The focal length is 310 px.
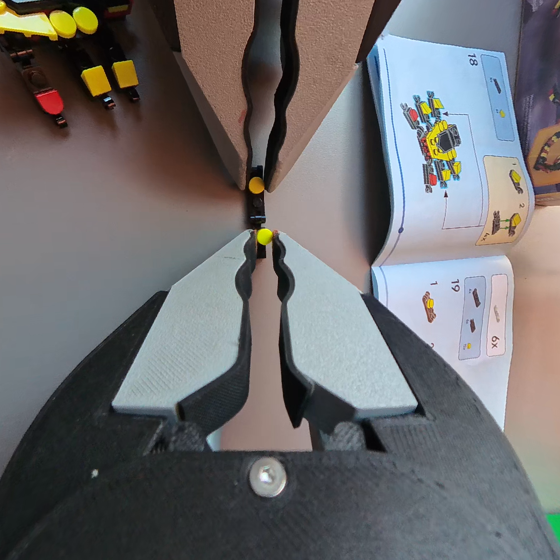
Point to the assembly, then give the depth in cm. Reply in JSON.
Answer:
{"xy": [257, 204], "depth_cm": 15.1}

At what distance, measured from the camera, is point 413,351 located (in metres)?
0.080

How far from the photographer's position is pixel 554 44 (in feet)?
0.588

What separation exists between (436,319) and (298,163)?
5.01 inches

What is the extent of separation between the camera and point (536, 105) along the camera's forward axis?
190mm

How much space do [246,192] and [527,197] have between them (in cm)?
16.8

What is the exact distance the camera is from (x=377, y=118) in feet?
0.568

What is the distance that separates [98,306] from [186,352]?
87mm

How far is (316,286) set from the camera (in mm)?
100

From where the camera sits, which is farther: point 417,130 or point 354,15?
point 417,130

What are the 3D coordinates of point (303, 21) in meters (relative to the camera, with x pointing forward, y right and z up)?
(0.093, 0.007, 0.081)

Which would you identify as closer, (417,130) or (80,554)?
(80,554)

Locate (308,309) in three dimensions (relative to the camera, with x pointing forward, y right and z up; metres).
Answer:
(0.091, 0.008, -0.008)

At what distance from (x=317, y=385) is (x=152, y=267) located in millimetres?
105

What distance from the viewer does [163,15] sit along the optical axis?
8.6 centimetres

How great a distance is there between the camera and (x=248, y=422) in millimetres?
169

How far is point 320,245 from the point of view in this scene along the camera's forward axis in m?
0.171

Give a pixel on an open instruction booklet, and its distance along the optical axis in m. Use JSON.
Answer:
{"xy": [456, 214], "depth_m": 0.174}

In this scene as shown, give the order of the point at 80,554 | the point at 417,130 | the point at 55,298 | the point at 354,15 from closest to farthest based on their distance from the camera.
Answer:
1. the point at 80,554
2. the point at 354,15
3. the point at 55,298
4. the point at 417,130
